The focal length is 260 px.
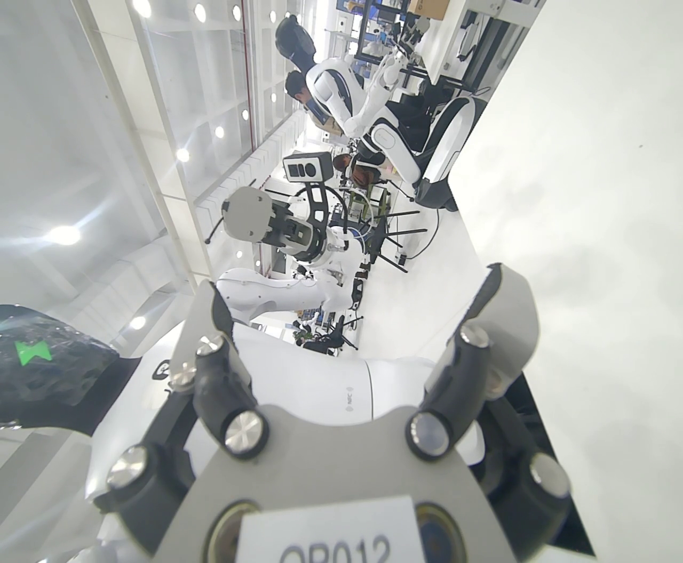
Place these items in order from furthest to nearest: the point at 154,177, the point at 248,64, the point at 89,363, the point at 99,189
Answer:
1. the point at 248,64
2. the point at 154,177
3. the point at 99,189
4. the point at 89,363

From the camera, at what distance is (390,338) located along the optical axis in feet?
9.664

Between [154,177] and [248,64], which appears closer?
[154,177]

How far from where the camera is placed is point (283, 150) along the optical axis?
6119 millimetres

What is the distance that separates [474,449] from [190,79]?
5415mm

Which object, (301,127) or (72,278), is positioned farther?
(301,127)

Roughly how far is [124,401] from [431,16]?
183.7 centimetres

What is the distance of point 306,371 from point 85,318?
4.380 m

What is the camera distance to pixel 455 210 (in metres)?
1.879

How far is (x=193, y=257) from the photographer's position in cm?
467.9

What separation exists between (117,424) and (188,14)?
5.429 metres

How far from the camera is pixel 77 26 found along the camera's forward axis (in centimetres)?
234.8

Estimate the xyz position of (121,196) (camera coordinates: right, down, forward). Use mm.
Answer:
(-3181, -1059, 3373)

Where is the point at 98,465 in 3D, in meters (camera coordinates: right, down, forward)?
(-0.349, 0.276, 0.332)

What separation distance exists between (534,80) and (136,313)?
546.3 cm

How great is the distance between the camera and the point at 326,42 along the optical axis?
4675mm

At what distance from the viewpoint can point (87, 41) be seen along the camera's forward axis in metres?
2.471

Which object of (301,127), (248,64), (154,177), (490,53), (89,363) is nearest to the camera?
(89,363)

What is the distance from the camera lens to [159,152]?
335.9 centimetres

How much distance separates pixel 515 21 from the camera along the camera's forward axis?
1024 millimetres

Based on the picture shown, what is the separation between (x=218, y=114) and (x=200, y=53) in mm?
875

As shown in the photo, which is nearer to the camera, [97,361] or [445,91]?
[97,361]

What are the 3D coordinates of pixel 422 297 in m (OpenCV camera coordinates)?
(0.758, 0.258, 2.327)
